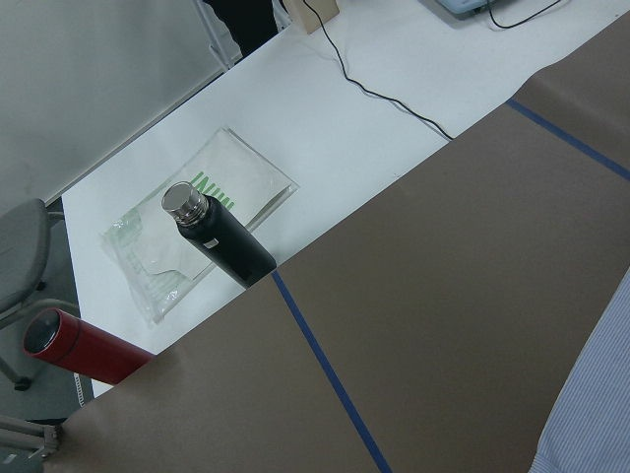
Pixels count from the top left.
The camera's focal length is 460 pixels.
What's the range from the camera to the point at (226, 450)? 52.7 cm from the camera.
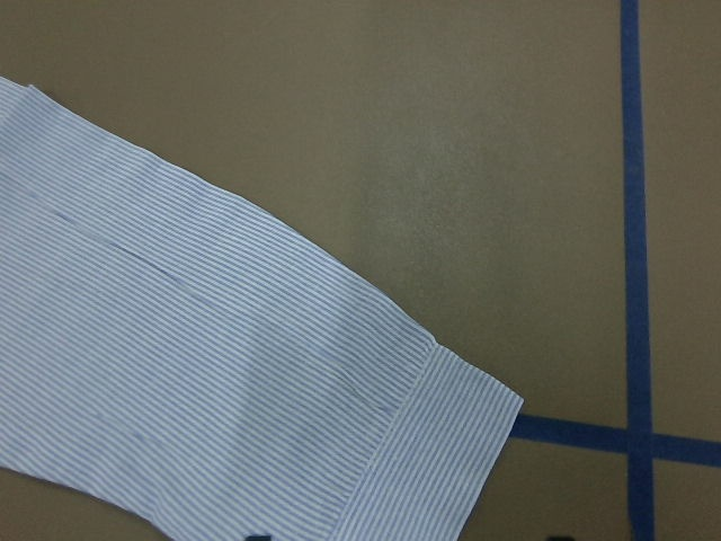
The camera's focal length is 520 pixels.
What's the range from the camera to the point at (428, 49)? 29.0 cm from the camera.
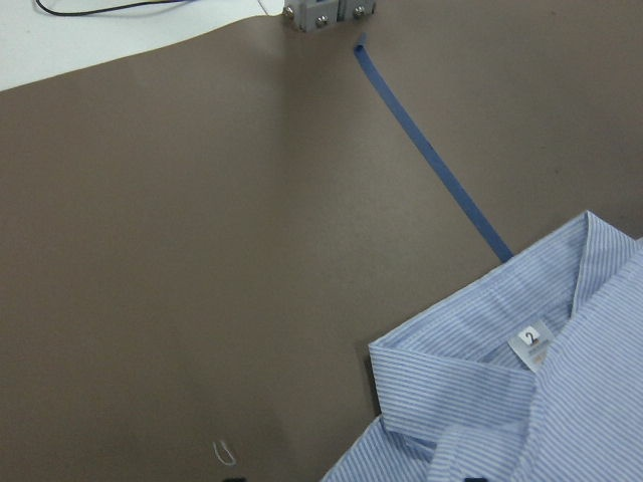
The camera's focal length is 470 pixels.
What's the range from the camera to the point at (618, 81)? 36.8 cm from the camera.
